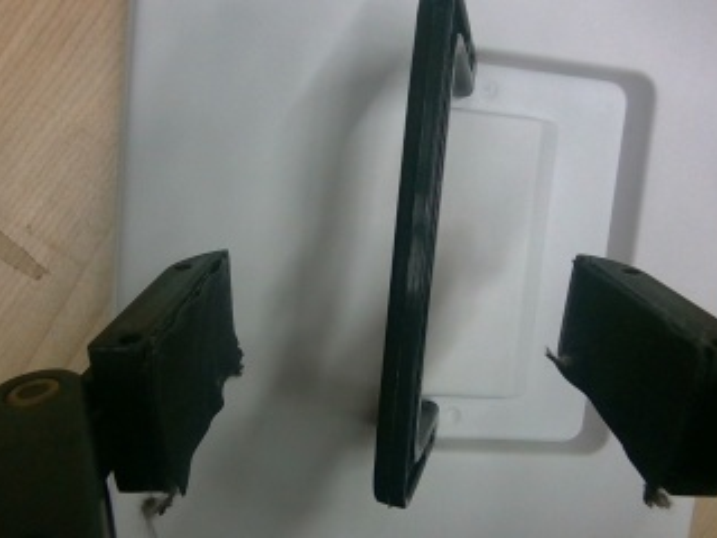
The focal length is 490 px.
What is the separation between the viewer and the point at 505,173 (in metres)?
0.153

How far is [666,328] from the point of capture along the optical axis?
2.93 inches

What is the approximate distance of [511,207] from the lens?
154mm

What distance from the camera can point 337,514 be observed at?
0.534ft

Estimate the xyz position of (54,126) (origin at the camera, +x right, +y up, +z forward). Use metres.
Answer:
(-0.092, 0.043, 0.146)

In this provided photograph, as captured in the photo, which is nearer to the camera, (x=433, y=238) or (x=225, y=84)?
(x=433, y=238)

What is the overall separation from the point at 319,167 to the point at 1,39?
0.332 feet

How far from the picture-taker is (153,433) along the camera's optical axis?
6.9cm

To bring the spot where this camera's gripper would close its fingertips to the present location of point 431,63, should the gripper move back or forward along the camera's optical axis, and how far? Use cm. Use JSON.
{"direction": "back", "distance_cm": 2.2}

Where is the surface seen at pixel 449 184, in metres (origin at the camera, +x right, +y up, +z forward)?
(0.028, 0.026, 0.150)

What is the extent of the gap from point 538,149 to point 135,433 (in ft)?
0.451

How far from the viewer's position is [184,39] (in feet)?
0.480

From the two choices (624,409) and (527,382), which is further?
(527,382)

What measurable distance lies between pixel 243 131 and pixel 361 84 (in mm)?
40

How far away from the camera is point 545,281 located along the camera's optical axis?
0.157m

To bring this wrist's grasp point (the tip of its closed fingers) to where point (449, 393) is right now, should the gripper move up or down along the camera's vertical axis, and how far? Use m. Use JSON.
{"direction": "down", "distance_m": 0.032}

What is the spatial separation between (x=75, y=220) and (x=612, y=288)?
148 mm

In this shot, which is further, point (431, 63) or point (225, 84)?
point (225, 84)

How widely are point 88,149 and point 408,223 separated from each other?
4.37 inches

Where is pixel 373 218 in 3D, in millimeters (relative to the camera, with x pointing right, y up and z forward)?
(5, 16, 156)

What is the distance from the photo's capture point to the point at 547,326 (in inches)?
6.18

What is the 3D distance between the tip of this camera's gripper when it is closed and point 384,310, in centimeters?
4.6

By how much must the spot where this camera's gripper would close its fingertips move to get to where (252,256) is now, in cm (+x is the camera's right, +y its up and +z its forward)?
(-4.2, 1.1, 4.0)

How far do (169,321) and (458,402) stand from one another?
108 mm

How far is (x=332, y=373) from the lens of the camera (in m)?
0.159
